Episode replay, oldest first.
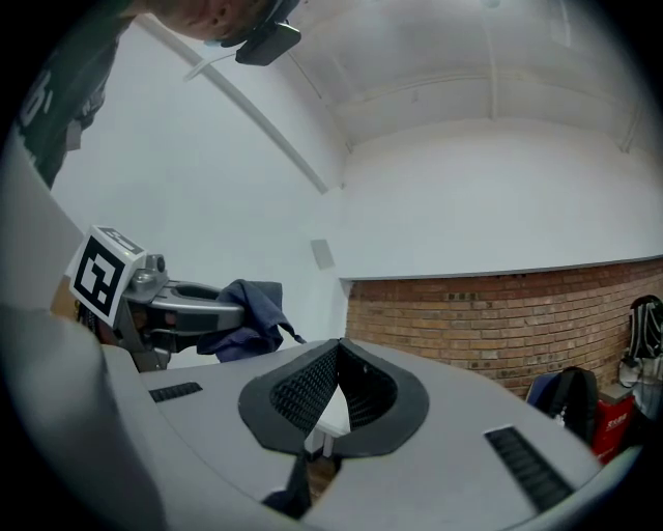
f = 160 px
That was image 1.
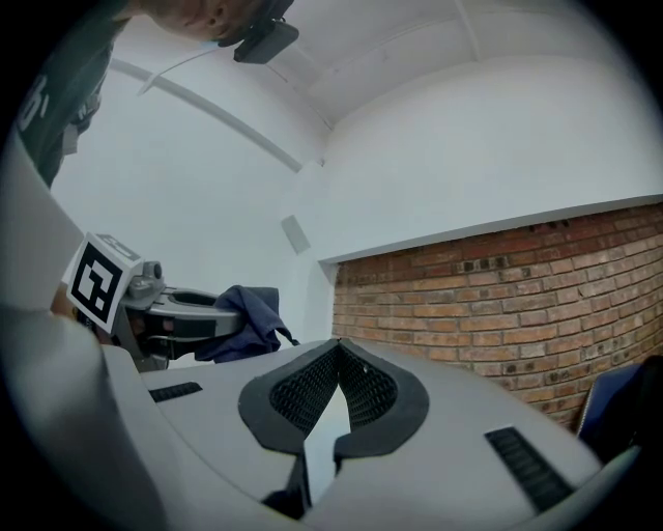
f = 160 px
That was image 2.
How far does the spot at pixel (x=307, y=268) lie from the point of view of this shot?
913 mm
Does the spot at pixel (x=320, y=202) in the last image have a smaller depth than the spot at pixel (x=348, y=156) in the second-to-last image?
yes
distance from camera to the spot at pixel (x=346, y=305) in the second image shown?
903 mm
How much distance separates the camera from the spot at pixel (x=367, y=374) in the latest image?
76 mm
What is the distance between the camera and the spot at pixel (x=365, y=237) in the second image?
768 mm
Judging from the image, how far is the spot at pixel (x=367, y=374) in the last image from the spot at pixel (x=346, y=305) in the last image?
849 mm
